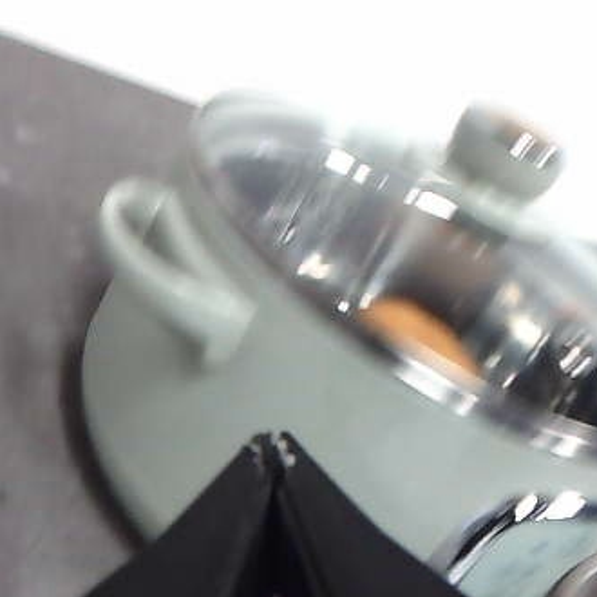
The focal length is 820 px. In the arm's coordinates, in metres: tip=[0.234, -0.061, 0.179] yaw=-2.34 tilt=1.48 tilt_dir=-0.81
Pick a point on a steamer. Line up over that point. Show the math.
Steamer: at (277, 404)
Spot straight below the gripper: below the picture
Offset right in the picture: about 0.028 m
Offset up in the picture: about 0.111 m
Picture right, in the arm's axes = (cos(yaw), sin(yaw)) = (cos(-2.34), sin(-2.34)) = (-0.696, -0.718)
Picture up, in the arm's axes = (-sin(yaw), cos(yaw)) = (0.718, -0.696)
Move = offset right * picture right + offset up * picture up = 0.028 * (-0.696, -0.718) + 0.111 * (0.718, -0.696) = (0.060, -0.097) m
New position = tip + move = (0.234, -0.061) + (0.060, -0.097) = (0.294, -0.158) m
Length of the move = sqrt(0.060^2 + (-0.097)^2) = 0.114 m
Lined up before the move (within 0.02 m)? 0.114 >= 0.02, so no
